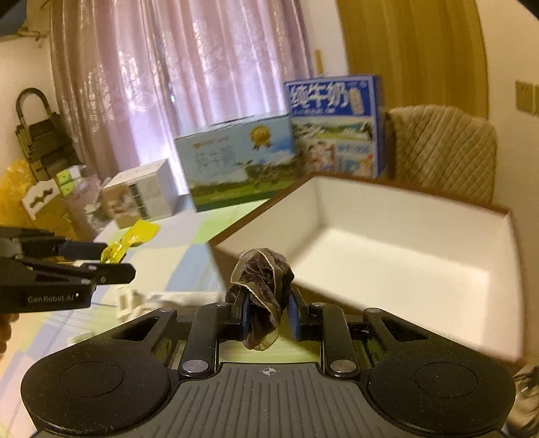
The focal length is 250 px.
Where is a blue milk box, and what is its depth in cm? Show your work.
Pixel: (244, 160)
Edge pixels: (184, 172), (294, 150)
Span in pixels = √((294 - 184)² + (172 - 150)²) = 112 px
True span ≈ 26.9 cm
Depth = focal length × true span / span in pixels = 250 × 26.9 / 112 = 60.0 cm
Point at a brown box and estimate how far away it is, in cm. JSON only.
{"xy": [435, 259], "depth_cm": 34.9}
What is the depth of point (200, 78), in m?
1.26
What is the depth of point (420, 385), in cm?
4.4
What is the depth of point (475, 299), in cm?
26.4
